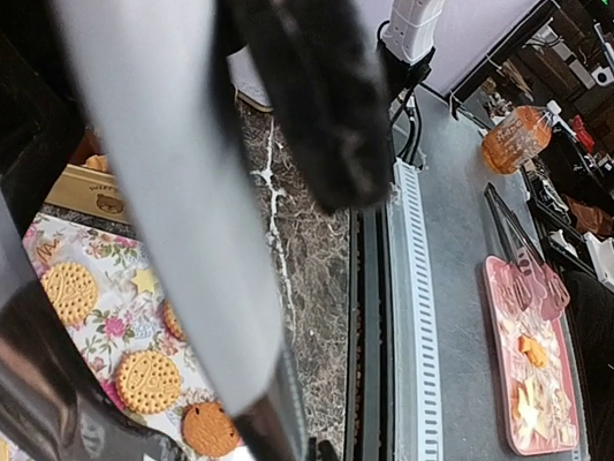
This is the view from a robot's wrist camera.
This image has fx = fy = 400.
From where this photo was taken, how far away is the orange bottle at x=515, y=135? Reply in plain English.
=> About 73.6 cm.
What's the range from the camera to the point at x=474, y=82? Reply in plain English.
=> Depth: 81.4 cm.
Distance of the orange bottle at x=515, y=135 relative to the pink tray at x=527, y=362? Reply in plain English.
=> I'd say 47.2 cm.
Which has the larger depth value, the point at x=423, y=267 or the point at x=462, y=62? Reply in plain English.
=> That's the point at x=462, y=62.
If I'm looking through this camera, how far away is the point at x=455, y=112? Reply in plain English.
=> Maybe 85.0 cm.
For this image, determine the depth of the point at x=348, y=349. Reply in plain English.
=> I'd estimate 37.7 cm.
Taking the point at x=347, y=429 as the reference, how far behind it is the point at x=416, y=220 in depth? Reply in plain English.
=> Estimated 21.3 cm.
